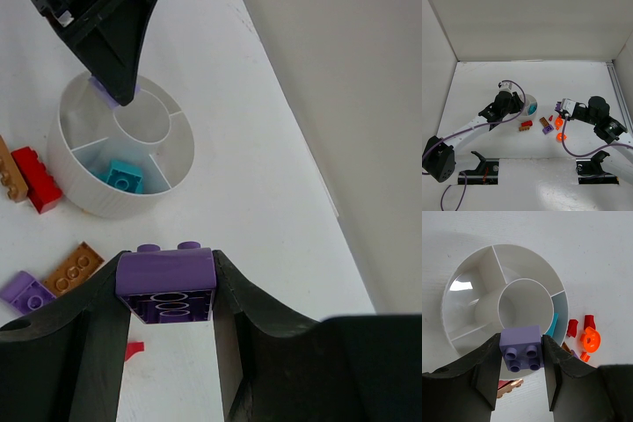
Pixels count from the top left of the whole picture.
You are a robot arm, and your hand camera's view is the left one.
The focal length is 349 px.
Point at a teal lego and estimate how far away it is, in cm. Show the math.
Position in the image: (122, 178)
Endpoints: (107, 170), (143, 183)
Size in pixels = sqrt((143 - 107)^2 + (183 - 170)^2) = 38 px
Real size ≈ 3.7 cm
Distance from the camera = focal length * real size / size in pixels = 349 * 3.7 / 38 = 34.0 cm
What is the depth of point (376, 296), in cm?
62.3
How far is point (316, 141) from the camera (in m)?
0.678
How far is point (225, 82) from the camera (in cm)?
61.1
